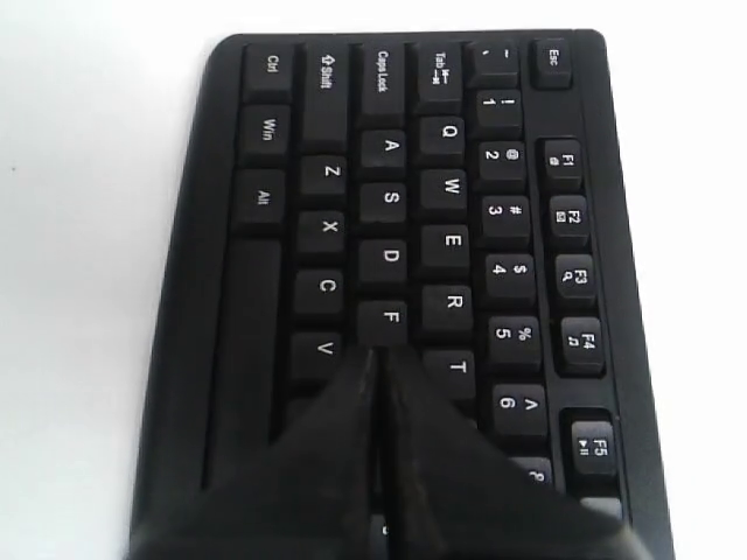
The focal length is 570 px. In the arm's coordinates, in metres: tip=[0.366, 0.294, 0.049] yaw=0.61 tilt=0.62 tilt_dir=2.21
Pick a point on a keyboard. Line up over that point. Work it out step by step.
Keyboard: pixel (390, 189)
Spot straight below the gripper: (377, 415)
Gap right in the picture ≈ 0.004 m
Gap up in the picture ≈ 0.068 m
Picture right, in the arm's axes = (cos(yaw), sin(yaw)) = (cos(0.61), sin(0.61)) = (0.820, 0.573)
Picture up, in the arm's axes = (-sin(yaw), cos(yaw)) = (-0.573, 0.820)
Move = gap right · picture right + gap up · picture up = 0.004 · (0.820, 0.573) + 0.068 · (-0.573, 0.820) = (-0.036, 0.058) m
New position = tip + move = (0.366, 0.294) + (-0.036, 0.058) = (0.330, 0.352) m
Distance to move = √((-0.036)² + 0.058²) = 0.068 m
Lined up before moving (within 0.02 m)? 0.068 ≥ 0.02, so no
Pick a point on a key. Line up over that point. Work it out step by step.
Key: pixel (328, 72)
Spot straight below the gripper: (377, 415)
Gap right in the picture ≈ -0.017 m
Gap up in the picture ≈ 0.110 m
Picture right, in the arm's axes = (cos(yaw), sin(yaw)) = (cos(0.61), sin(0.61)) = (0.820, 0.573)
Picture up, in the arm's axes = (-sin(yaw), cos(yaw)) = (-0.573, 0.820)
Move = gap right · picture right + gap up · picture up = -0.017 · (0.820, 0.573) + 0.110 · (-0.573, 0.820) = (-0.077, 0.080) m
New position = tip + move = (0.366, 0.294) + (-0.077, 0.080) = (0.289, 0.374) m
Distance to move = √((-0.077)² + 0.080²) = 0.111 m
Lined up before moving (within 0.02 m)? 0.111 ≥ 0.02, so no
